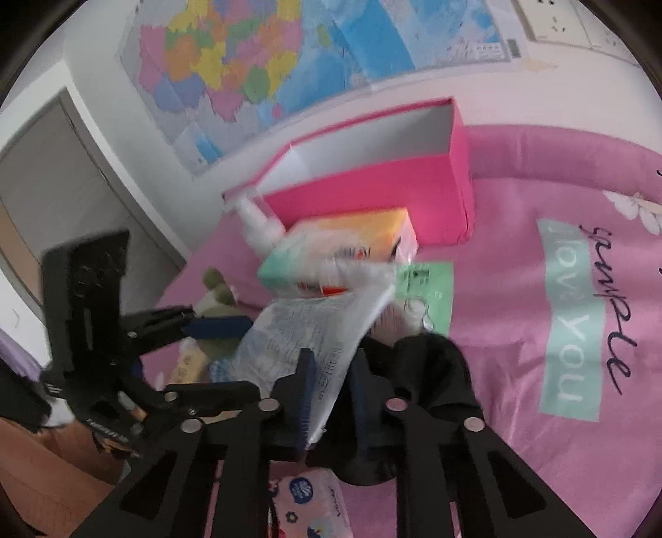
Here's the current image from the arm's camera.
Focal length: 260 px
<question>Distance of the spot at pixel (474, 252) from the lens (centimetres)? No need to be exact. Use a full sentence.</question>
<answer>Relative to the camera, the spot at pixel (474, 252) sits at a depth of 20 centimeters.</answer>
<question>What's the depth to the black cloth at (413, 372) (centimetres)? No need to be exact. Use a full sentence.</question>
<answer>The black cloth at (413, 372) has a depth from the camera of 12 centimeters.</answer>
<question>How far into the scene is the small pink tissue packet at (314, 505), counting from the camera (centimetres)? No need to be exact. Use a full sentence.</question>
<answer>The small pink tissue packet at (314, 505) lies at roughly 10 centimeters from the camera.</answer>
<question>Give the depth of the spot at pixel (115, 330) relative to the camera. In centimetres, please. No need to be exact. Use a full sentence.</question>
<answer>From the viewpoint of this photo, the spot at pixel (115, 330) is 14 centimeters away.</answer>
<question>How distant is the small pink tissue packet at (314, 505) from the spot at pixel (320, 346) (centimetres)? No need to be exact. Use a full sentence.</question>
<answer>The actual distance between the spot at pixel (320, 346) and the small pink tissue packet at (314, 505) is close to 9 centimeters.</answer>
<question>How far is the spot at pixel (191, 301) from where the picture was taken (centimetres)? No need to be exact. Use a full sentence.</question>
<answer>Looking through the camera, the spot at pixel (191, 301) is about 40 centimeters away.</answer>
